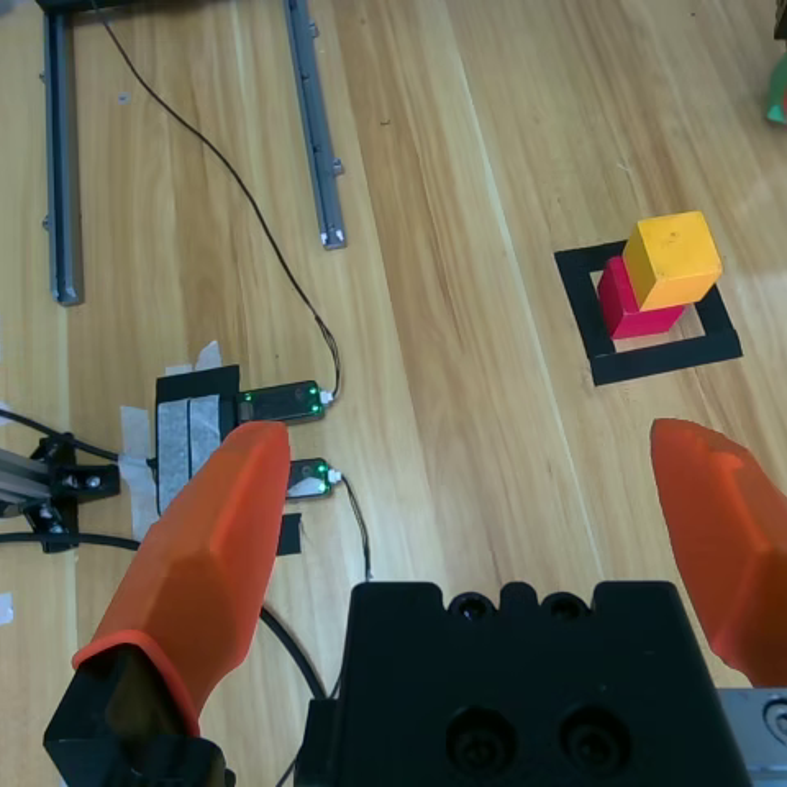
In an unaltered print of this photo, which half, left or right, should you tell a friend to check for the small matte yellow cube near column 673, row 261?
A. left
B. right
B.
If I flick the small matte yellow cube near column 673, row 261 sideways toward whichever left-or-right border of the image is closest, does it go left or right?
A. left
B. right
B.
